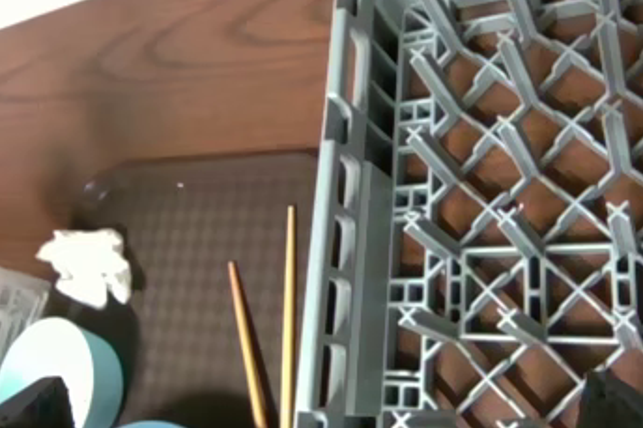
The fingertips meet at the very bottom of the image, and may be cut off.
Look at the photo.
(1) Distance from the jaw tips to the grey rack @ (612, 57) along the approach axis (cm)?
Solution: 28.0 centimetres in the pointing direction.
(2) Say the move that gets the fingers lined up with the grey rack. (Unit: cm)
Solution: Approximately 16.0 centimetres right and 0.4 centimetres up.
